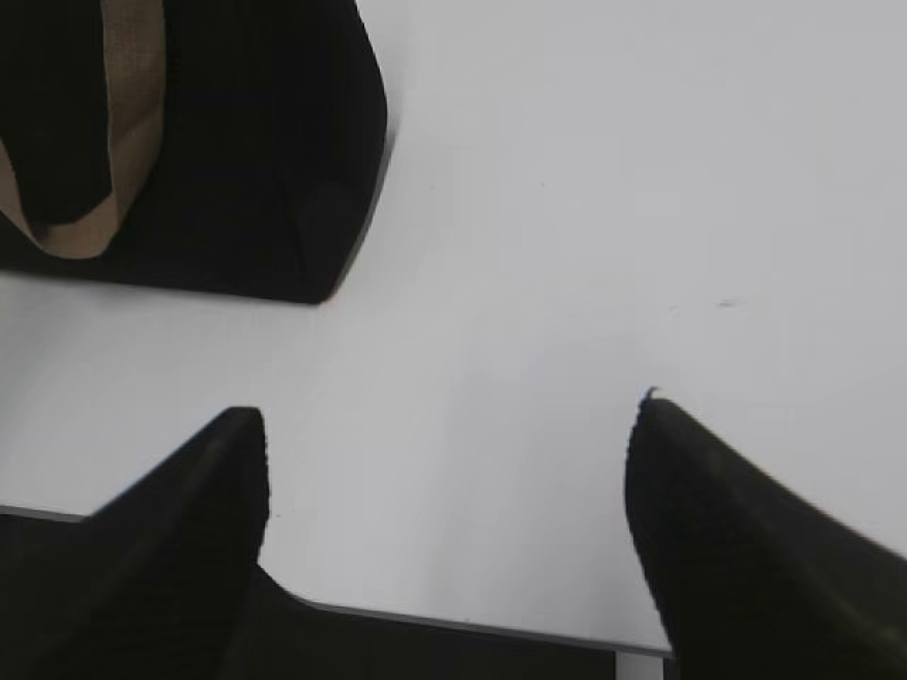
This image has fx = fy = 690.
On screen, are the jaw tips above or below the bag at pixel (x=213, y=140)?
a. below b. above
a
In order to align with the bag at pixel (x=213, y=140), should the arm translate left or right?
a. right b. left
b
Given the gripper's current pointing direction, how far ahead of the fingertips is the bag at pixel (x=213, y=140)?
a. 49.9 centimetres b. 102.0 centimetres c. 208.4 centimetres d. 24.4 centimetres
d
